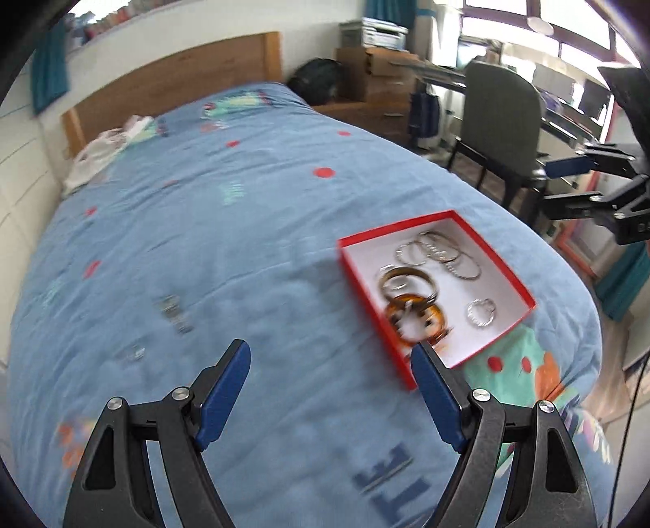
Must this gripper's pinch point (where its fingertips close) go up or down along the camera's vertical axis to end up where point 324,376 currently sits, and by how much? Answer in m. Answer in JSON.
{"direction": "down", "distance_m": 0.067}

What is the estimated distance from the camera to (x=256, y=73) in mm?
1192

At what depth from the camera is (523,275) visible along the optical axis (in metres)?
0.314

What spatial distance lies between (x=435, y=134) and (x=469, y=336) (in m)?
1.804

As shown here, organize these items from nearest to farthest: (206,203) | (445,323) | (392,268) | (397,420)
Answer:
(397,420) → (445,323) → (392,268) → (206,203)

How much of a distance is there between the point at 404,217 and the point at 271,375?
0.322m

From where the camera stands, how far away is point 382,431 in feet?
0.682

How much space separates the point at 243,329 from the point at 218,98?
52.72 inches

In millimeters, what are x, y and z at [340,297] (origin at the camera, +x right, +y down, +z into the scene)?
(13, 25, 304)

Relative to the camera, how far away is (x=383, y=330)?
0.838 ft

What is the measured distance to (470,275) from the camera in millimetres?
326

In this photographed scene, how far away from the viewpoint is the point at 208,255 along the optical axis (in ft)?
1.154

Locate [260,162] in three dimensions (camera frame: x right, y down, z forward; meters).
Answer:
(-0.175, -0.287, 0.566)

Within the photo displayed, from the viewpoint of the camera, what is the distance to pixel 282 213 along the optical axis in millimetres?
417

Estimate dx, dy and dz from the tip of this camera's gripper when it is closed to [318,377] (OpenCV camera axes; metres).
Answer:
(-0.012, 0.068, 0.112)

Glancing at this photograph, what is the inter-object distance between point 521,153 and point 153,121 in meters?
1.776

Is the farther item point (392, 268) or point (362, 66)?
point (362, 66)

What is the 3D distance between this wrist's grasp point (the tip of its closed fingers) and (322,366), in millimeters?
133

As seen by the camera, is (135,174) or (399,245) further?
(135,174)

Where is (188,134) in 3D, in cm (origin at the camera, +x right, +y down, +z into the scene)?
(-61.9, -62.1, 83.0)

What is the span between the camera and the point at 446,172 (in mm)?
557

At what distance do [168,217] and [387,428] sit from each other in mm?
521

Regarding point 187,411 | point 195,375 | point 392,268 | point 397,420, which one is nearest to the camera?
point 187,411

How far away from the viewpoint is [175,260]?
1.141ft

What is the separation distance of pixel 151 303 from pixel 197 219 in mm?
189

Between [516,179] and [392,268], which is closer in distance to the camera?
[392,268]

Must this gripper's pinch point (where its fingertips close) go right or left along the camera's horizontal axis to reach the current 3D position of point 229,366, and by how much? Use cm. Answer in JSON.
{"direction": "left", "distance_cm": 3.9}
